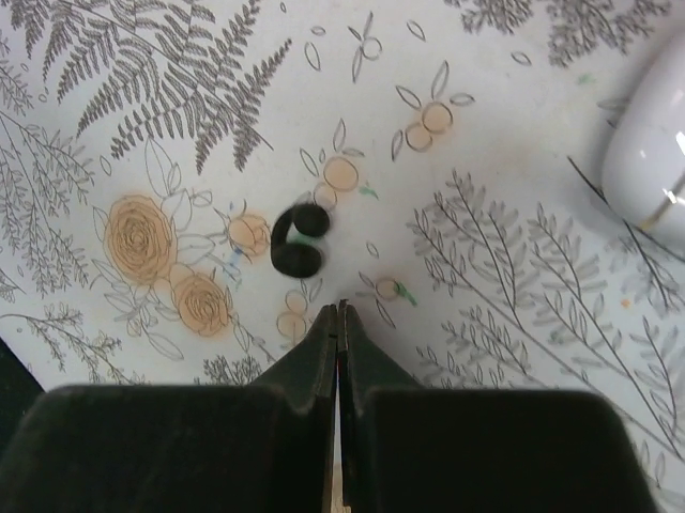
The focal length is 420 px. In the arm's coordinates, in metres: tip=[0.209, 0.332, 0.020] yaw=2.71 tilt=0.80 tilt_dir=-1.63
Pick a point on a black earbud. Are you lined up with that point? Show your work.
Black earbud: pixel (293, 259)
Spot straight below the gripper: (344, 311)
Offset right in the picture ≈ -0.019 m
Offset up in the picture ≈ 0.019 m
Picture right, in the arm's axes = (cos(yaw), sin(yaw)) = (cos(2.71), sin(2.71)) = (-0.908, 0.418)
Picture up, in the arm's axes = (-sin(yaw), cos(yaw)) = (-0.418, -0.908)
Move = offset right × picture right + offset up × picture up = -0.019 × (-0.908, 0.418) + 0.019 × (-0.418, -0.908) = (0.009, -0.025) m
Target = tip + move = (0.209, 0.332) + (0.009, -0.025) = (0.218, 0.307) m
Distance to move = √(0.009² + (-0.025)²) = 0.027 m
Lined up (within 0.02 m)? 0.027 ≥ 0.02, so no
